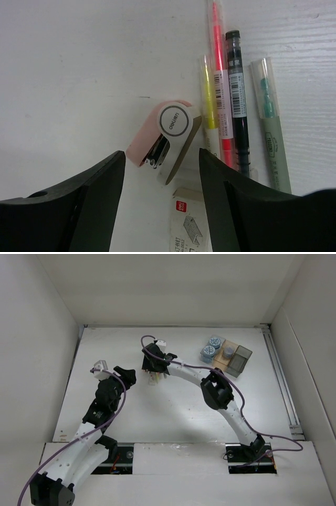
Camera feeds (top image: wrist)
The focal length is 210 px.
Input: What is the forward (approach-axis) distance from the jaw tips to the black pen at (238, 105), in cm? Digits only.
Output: 2.1
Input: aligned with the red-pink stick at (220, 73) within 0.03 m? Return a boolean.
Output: false
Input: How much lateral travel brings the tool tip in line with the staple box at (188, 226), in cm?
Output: 2.0 to the right
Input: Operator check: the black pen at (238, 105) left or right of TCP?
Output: right
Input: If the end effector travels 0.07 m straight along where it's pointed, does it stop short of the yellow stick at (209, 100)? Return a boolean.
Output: false
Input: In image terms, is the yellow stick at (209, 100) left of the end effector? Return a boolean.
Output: false
